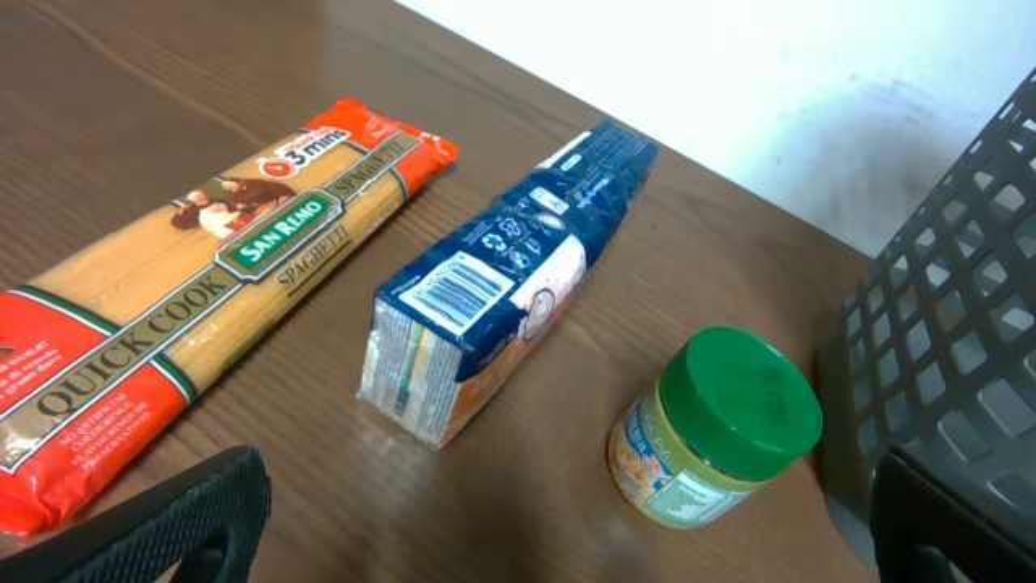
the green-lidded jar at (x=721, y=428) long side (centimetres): 10.0
